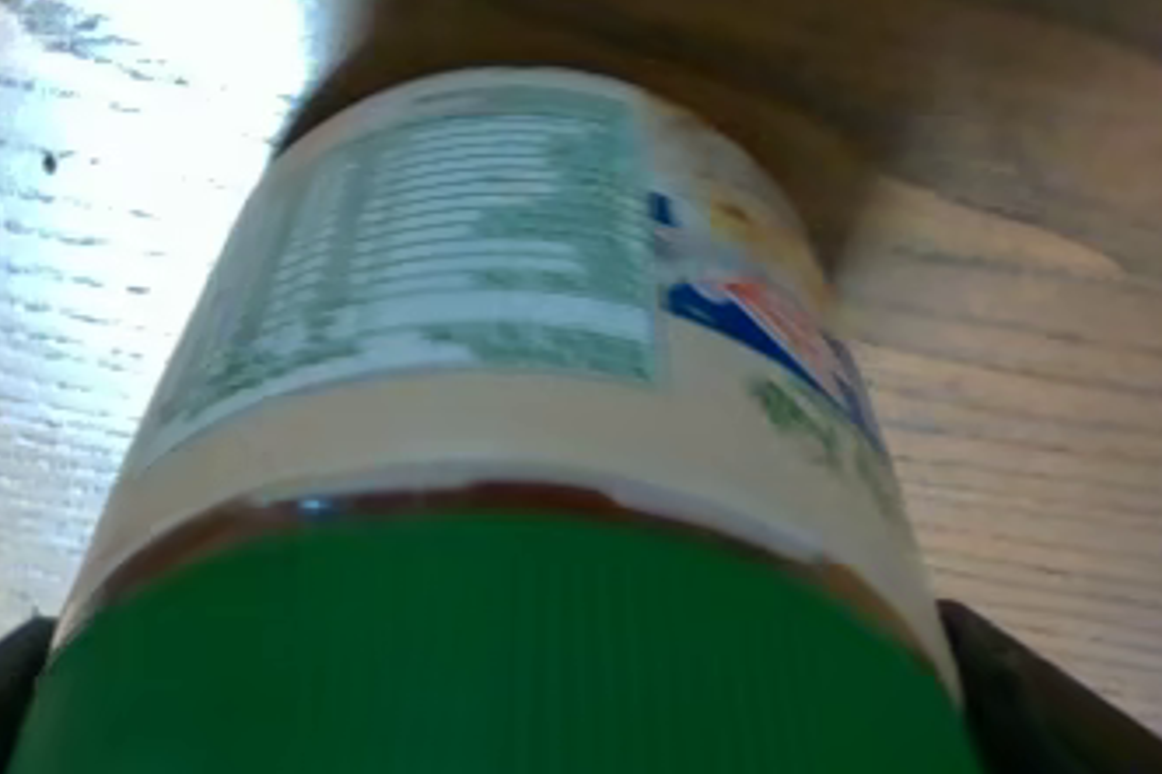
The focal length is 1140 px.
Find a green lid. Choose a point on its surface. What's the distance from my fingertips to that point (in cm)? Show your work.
Where the fingertips would meet: pixel (474, 709), depth ≈ 9.5 cm
Green lid: pixel (453, 716), depth ≈ 5.8 cm
Forward = object depth − fingertip depth = 5.8 − 9.5 = -3.7 cm
Right of the fingertips ≈ -0.1 cm
Down from the fingertips ≈ -1.3 cm
Total distance = √(forward² + right² + down²) = √((-3.7)² + (-0.1)² + (-1.3)²) = 3.9 cm
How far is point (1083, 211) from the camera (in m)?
0.119
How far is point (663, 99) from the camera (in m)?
0.115
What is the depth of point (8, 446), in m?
0.154
